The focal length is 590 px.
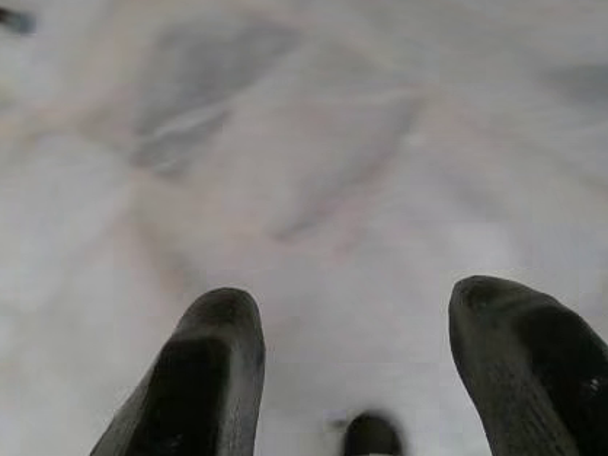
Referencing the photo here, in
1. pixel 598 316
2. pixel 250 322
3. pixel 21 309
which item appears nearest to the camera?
pixel 250 322

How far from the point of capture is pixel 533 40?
77.7 centimetres

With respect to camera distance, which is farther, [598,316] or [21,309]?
[21,309]

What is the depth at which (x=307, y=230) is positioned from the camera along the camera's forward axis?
0.697 m

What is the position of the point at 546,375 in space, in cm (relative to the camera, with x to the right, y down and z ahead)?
(2.7, 1.6, 6.5)

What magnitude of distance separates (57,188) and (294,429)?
1.424 feet

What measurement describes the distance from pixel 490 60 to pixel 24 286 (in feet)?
2.188

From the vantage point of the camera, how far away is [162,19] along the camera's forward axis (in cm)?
79.7

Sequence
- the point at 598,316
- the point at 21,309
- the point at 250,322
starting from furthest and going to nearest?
the point at 21,309 → the point at 598,316 → the point at 250,322

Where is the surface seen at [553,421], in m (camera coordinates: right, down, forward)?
(0.027, 0.021, 0.063)

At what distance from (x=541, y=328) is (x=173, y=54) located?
0.782 metres

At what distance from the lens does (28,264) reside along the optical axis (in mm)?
752

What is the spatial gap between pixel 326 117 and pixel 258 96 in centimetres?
9.4

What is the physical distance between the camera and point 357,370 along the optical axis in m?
0.629

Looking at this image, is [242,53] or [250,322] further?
[242,53]

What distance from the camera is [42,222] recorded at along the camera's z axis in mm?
761

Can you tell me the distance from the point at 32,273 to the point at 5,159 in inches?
6.33

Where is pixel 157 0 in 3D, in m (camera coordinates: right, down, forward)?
(-0.198, -0.307, 0.802)

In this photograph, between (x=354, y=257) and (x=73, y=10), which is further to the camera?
(x=73, y=10)

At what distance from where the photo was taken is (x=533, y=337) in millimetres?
70

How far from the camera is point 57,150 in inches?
30.59

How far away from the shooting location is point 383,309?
0.646 metres

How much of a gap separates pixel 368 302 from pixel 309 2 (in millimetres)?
410
